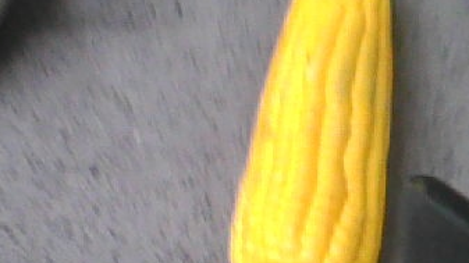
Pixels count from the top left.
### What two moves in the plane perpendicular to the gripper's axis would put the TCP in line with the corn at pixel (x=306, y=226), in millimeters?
The sideways and vertical offset from the gripper's axis to the corn at pixel (x=306, y=226) is 50 millimeters to the right and 59 millimeters down.

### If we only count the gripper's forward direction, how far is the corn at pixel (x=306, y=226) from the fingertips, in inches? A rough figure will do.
I'd say 3 inches.

